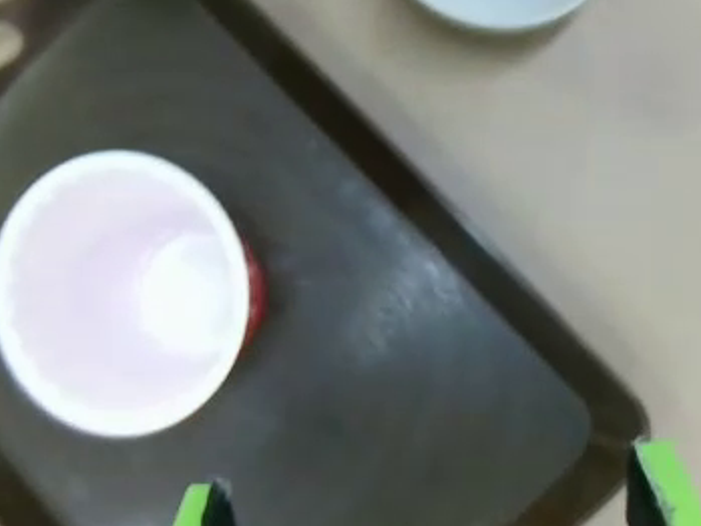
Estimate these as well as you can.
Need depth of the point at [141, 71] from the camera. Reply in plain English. I'd say 35.5 centimeters.
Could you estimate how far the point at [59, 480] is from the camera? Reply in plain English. The depth is 36.0 centimeters.
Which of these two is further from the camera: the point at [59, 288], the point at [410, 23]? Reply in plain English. That's the point at [410, 23].
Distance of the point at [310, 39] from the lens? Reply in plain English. 35.0 centimeters.
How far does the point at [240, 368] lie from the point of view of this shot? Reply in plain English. The point at [240, 368] sits about 34.8 centimeters away.
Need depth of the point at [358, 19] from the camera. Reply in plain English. The point at [358, 19] sits about 34.8 centimeters away.
